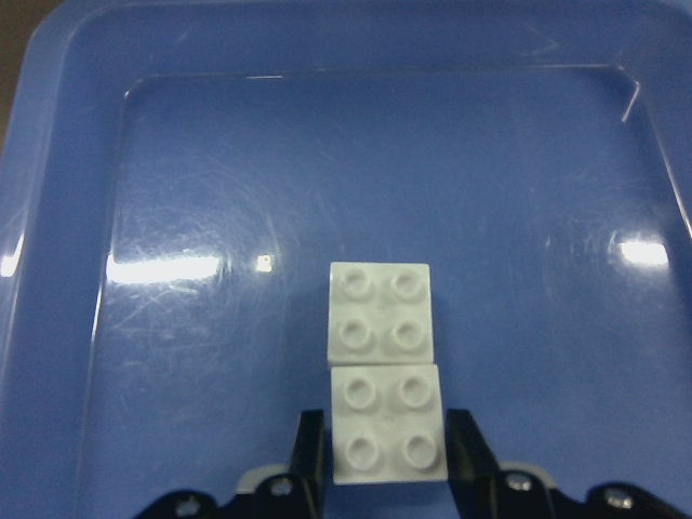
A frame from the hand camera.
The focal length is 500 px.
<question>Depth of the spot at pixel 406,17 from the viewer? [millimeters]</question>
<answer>About 200mm from the camera.</answer>
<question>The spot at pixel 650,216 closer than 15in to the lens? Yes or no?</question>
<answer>yes</answer>
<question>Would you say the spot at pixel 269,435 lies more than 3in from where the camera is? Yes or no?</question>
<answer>yes</answer>
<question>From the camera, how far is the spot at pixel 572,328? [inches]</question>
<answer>6.9in from the camera.</answer>
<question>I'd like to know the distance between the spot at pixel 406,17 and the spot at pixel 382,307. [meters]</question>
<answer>It's about 0.120m.</answer>
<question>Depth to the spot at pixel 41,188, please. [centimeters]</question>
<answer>Maybe 16.6cm.</answer>
